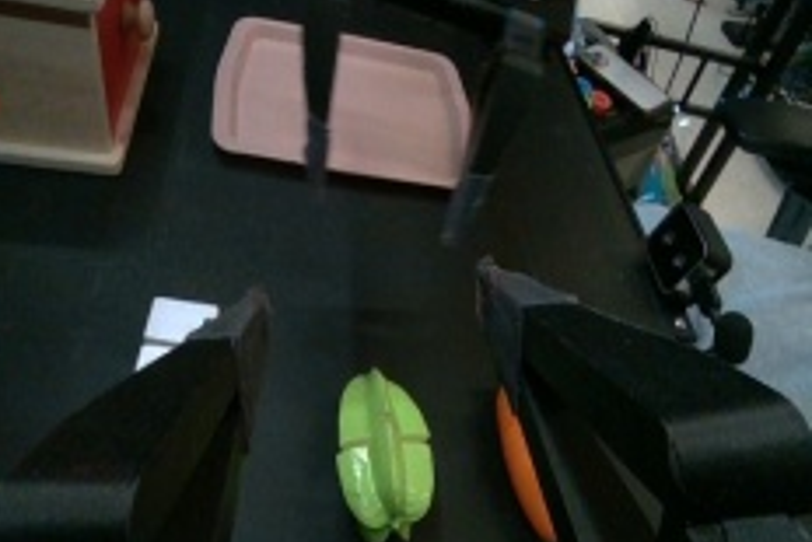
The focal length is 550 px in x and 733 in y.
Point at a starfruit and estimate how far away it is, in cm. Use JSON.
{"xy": [383, 459], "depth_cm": 26.8}
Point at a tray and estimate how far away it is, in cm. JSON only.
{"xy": [400, 113], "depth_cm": 48.7}
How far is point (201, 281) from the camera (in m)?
0.35
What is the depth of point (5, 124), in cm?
36.9
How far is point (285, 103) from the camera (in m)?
0.47
